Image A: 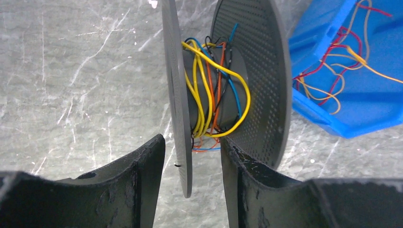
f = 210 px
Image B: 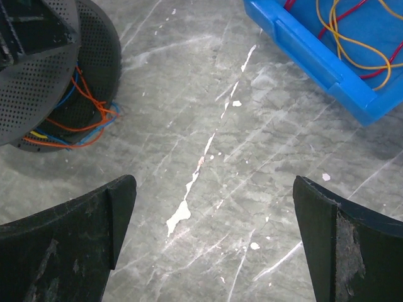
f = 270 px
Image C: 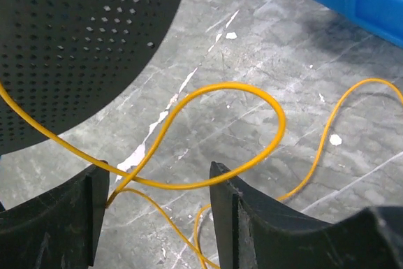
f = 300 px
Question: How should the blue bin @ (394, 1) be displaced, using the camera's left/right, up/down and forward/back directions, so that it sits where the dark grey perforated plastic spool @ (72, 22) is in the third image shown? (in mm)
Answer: 146 millimeters left, 30 millimeters down and 51 millimeters back.

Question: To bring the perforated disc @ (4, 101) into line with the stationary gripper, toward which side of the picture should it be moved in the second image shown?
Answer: Right.

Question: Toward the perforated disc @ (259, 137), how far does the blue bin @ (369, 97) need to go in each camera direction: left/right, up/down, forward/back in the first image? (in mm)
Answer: 198 millimeters left, 43 millimeters down and 130 millimeters back.

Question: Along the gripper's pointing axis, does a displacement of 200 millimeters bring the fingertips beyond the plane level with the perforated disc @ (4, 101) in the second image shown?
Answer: Yes.

